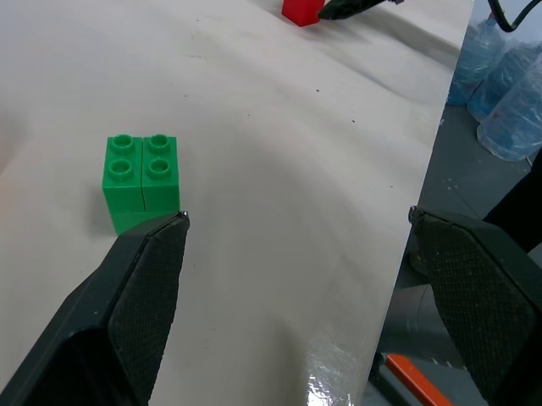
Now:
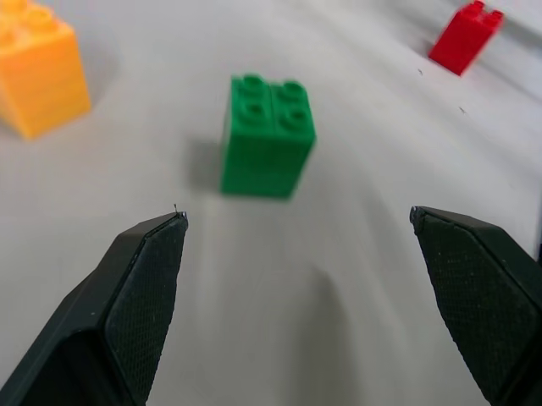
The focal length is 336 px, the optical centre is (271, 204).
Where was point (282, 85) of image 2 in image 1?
[151, 137]
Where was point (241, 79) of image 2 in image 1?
[113, 140]
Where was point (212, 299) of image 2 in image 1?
hidden
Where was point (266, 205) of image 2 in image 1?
hidden
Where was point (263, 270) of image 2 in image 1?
hidden
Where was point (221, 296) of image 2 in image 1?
hidden
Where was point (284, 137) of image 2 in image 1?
[149, 185]
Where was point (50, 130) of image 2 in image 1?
out of view
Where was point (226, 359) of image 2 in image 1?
hidden
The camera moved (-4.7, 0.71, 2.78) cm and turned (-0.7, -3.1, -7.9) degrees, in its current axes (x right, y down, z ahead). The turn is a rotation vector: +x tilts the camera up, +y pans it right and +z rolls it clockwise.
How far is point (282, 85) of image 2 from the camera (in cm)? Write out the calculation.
Same point in image 1: (151, 137)
Lens distortion: small
Corrected for the turn = (151, 137) rotated by (0.7, 3.1, 7.9) degrees = (181, 119)
Shift in x = 181 − 282 = -101 px
Pixels from centre = 181 − 271 = -90 px
Depth = (focal length × move right − pixels from centre × move ahead) / shift = (336 × (-4.7) − (-90) × 2.78) / (-101) = (-1579.2 − (-250.2)) / (-101) = -1329 / (-101) = 13.2 cm
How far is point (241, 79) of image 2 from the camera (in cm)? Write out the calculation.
Same point in image 1: (113, 140)
Lens distortion: small
Corrected for the turn = (113, 140) rotated by (0.7, 3.1, 7.9) degrees = (144, 118)
Shift in x = 144 − 241 = -97 px
Pixels from centre = 144 − 271 = -127 px
Depth = (focal length × move right − pixels from centre × move ahead) / shift = (336 × (-4.7) − (-127) × 2.78) / (-97) = (-1579.2 − (-353.06)) / (-97) = -1226.14 / (-97) = 12.6 cm
